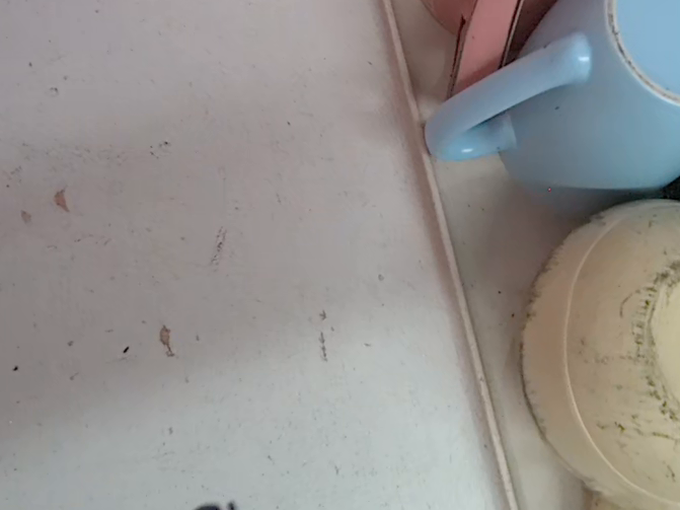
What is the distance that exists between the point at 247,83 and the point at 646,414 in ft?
0.66

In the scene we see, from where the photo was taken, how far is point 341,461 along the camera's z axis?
278 millimetres

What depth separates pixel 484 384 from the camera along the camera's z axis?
274 millimetres

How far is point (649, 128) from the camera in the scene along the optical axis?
0.20 m

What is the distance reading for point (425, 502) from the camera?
0.28m

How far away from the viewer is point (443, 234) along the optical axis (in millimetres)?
283

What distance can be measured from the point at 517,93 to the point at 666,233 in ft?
0.21

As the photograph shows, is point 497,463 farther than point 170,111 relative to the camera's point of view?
No

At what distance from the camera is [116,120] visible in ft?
0.97

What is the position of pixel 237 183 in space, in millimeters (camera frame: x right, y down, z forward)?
(-38, -28, 293)

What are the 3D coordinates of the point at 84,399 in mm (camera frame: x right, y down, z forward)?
(-85, 46, 284)

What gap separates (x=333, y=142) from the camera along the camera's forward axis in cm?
29.4

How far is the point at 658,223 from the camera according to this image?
201 millimetres

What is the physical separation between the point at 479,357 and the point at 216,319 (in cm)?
10.2

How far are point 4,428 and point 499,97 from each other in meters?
0.20

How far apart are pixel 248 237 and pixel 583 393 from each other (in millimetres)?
147

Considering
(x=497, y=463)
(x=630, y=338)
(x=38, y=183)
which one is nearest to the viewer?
(x=630, y=338)

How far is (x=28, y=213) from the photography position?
293 mm

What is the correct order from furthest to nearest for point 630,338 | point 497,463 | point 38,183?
point 38,183, point 497,463, point 630,338

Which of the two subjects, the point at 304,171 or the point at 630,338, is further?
the point at 304,171

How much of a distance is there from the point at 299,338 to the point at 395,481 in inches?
2.49

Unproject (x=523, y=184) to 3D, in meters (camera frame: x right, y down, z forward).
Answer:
(0.074, -0.026, 0.265)

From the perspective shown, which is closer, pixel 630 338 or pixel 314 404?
pixel 630 338
